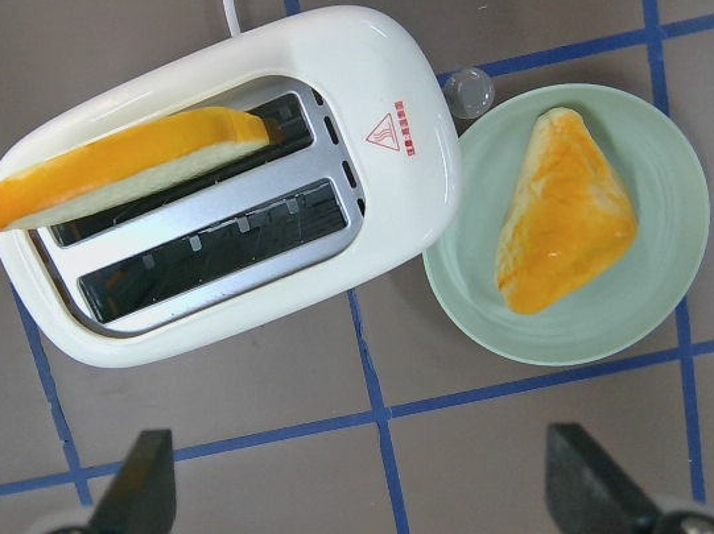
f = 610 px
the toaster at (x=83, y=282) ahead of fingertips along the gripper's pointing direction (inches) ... 5.4
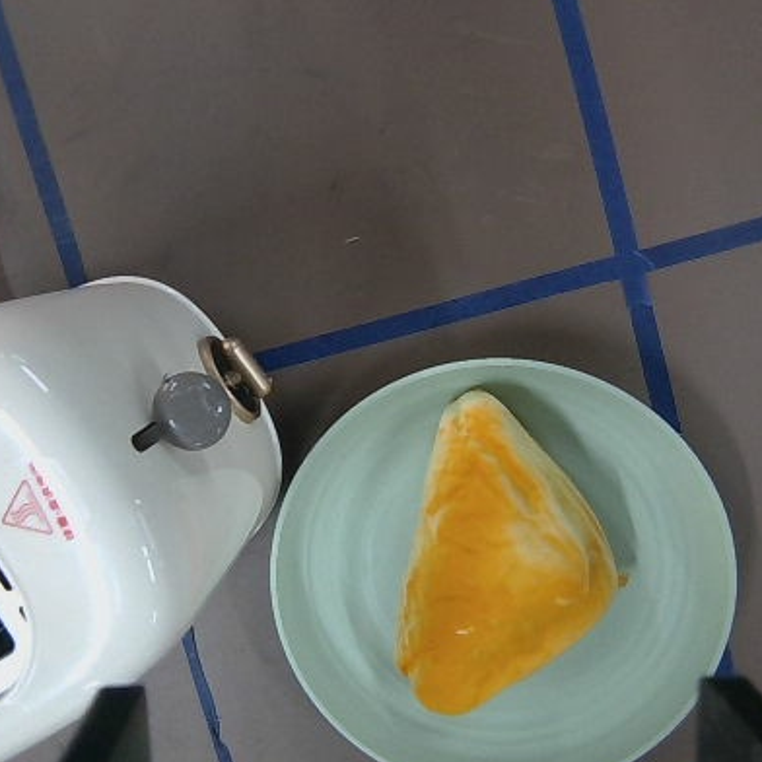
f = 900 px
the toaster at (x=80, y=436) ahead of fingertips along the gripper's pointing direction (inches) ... 3.9
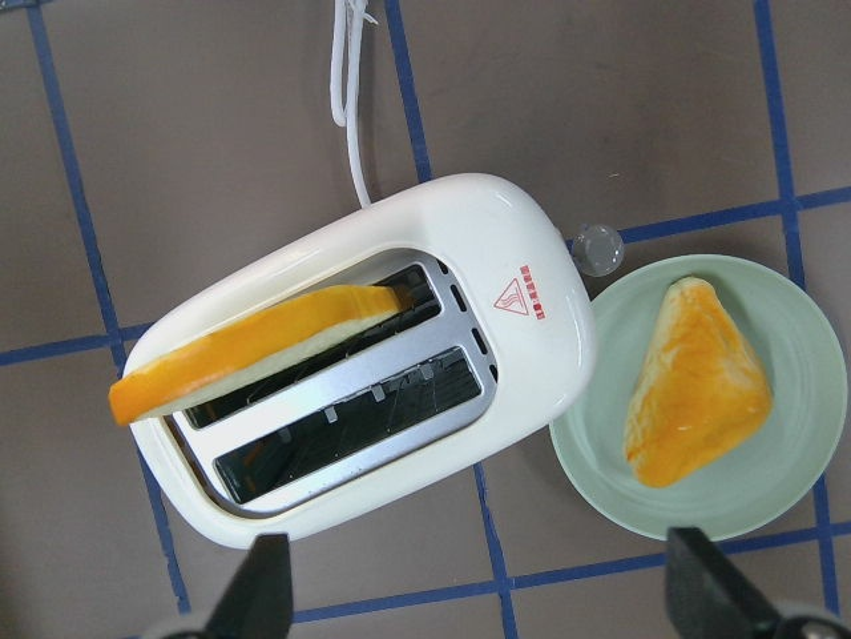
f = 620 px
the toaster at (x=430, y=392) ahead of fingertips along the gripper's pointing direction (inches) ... 5.3
